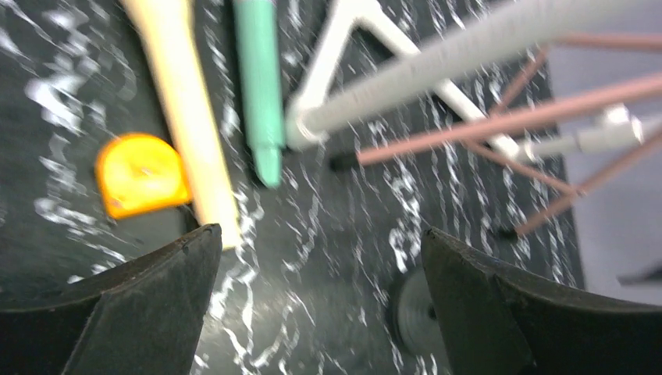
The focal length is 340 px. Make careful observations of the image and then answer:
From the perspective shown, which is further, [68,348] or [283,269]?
[283,269]

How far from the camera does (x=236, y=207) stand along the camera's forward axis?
0.993ft

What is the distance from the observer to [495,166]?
0.552m

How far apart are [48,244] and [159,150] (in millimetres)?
96

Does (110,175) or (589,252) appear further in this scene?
(589,252)

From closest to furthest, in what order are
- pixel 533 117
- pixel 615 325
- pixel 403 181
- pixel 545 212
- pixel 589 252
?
pixel 615 325
pixel 533 117
pixel 403 181
pixel 545 212
pixel 589 252

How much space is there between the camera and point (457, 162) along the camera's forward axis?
1.622 feet

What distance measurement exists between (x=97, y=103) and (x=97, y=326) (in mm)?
240

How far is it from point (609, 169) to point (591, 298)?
395 mm

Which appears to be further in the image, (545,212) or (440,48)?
(545,212)

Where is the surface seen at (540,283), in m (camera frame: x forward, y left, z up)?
(0.084, -0.054, -0.023)

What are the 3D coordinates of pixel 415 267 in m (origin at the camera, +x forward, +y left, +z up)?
(0.414, -0.112, -0.094)

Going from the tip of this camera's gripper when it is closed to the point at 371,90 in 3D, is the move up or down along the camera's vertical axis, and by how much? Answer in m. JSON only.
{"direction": "up", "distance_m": 0.085}

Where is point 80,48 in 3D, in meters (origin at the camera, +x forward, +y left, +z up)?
(0.249, 0.183, 0.106)

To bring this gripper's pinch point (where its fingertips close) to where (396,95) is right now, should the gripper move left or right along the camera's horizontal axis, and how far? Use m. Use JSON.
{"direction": "right", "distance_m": 0.048}

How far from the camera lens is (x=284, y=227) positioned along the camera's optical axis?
1.071 ft

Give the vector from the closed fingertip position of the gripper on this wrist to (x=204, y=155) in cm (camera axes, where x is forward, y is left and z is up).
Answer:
(11.5, 9.2, 4.6)

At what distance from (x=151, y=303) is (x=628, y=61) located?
0.883 metres

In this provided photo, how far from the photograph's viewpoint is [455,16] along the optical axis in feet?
1.773

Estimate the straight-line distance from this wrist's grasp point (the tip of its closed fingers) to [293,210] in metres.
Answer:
0.187

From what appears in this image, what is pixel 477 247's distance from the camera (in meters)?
0.498

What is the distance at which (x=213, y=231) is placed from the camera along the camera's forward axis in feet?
0.459

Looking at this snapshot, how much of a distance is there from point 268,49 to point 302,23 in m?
0.092

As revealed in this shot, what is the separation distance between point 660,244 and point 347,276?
2.128ft

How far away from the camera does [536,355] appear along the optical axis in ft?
0.221

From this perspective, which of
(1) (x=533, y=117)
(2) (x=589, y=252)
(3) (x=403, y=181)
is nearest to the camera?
(1) (x=533, y=117)

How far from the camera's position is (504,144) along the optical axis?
20.74 inches
